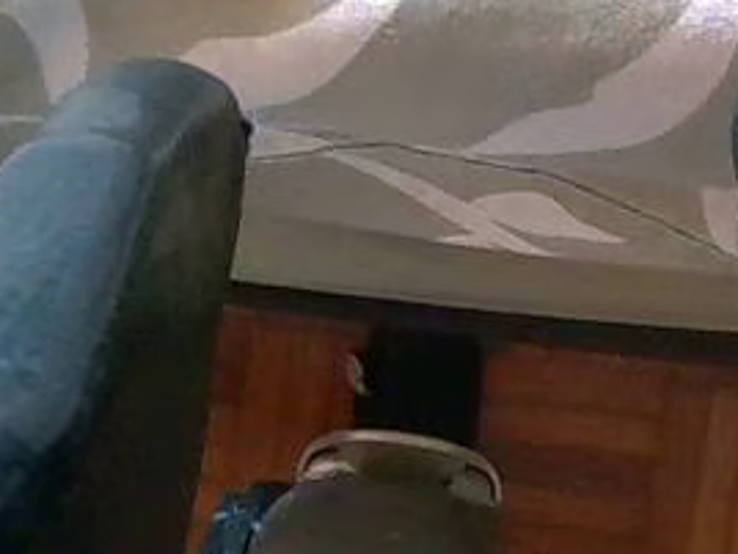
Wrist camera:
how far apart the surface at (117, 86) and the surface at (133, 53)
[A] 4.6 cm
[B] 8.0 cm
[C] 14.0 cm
A
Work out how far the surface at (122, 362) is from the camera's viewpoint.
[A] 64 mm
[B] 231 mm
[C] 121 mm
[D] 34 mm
A
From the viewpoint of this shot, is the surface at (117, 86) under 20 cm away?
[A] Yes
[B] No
A
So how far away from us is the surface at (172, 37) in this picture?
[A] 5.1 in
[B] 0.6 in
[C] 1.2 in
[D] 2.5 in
A
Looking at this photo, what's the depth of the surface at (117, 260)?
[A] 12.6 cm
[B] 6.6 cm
B
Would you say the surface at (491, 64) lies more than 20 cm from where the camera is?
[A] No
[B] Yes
A
